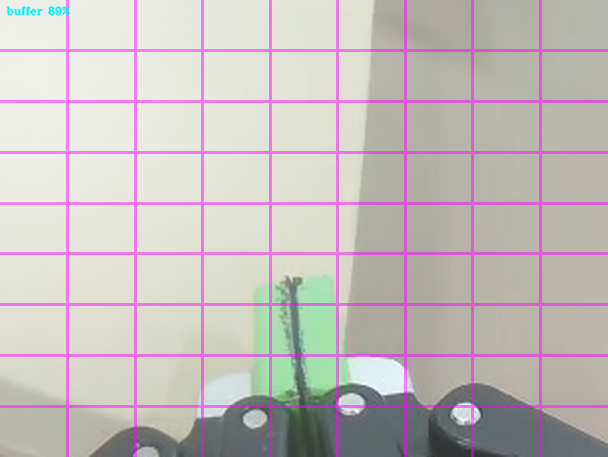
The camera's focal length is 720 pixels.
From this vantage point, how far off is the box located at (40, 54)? 20.6 centimeters
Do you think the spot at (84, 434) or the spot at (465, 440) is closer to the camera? the spot at (465, 440)
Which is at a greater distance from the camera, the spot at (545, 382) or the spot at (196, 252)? the spot at (545, 382)
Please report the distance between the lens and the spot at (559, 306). 43.0 centimeters
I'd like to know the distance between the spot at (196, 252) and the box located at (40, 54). 7.8 centimeters
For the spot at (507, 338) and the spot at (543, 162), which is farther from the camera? the spot at (543, 162)
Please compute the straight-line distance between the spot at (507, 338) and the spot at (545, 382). 3.5 centimeters
